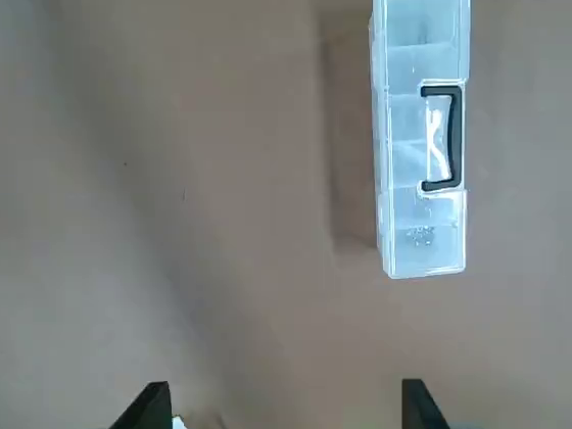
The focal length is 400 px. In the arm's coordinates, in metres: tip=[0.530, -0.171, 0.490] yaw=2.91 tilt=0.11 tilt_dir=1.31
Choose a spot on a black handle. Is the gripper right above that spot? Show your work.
Black handle: at (455, 129)
Where the gripper would land: (308, 209)
Error right in the picture ≈ 0.182 m
Error up in the picture ≈ 0.115 m
Picture right, in the arm's axes = (cos(yaw), sin(yaw)) = (cos(2.91), sin(2.91)) = (-0.973, 0.230)
Picture up, in the arm's axes = (-sin(yaw), cos(yaw)) = (-0.230, -0.973)
Move = error right × picture right + error up × picture up = 0.182 × (-0.973, 0.230) + 0.115 × (-0.230, -0.973) = (-0.204, -0.070) m
Goal = tip + move = (0.530, -0.171) + (-0.204, -0.070) = (0.326, -0.241) m
Distance to move = √((-0.204)² + (-0.070)²) = 0.216 m
Lined up (within 0.02 m)? 0.216 ≥ 0.02, so no
